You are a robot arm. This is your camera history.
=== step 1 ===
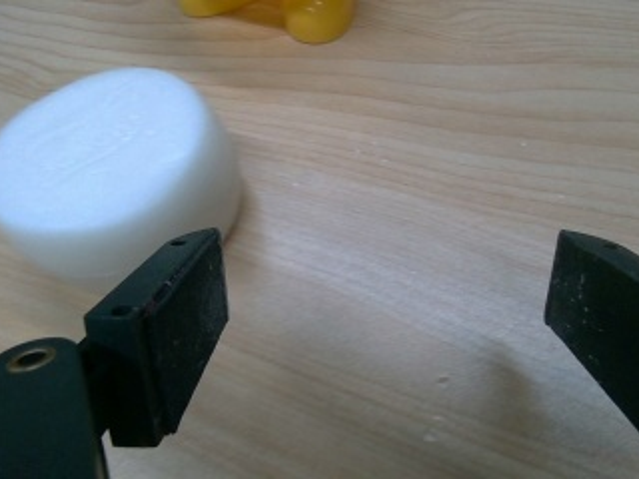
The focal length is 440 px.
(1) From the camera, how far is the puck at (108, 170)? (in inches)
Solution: 4.5
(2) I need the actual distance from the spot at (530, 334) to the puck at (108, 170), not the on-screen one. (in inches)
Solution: 4.7
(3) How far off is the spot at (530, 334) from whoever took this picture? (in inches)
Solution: 4.5
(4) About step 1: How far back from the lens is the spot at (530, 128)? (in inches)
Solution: 5.9
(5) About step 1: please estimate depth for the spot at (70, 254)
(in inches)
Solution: 4.4
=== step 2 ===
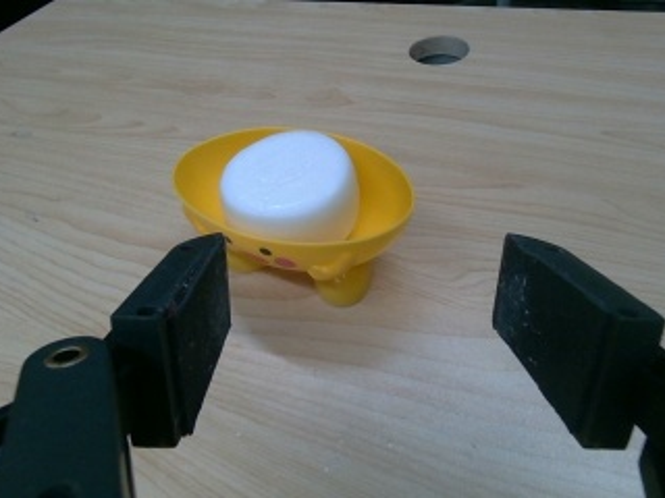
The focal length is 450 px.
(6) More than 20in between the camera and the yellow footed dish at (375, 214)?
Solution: Nope
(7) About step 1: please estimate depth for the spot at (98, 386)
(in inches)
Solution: 2.5
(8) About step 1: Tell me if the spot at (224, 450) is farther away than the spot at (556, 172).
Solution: Nope
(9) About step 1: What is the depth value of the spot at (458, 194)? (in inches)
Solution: 5.5
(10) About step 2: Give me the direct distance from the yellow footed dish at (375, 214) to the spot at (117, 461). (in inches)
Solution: 7.0
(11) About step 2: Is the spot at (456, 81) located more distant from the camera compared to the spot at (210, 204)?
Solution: Yep
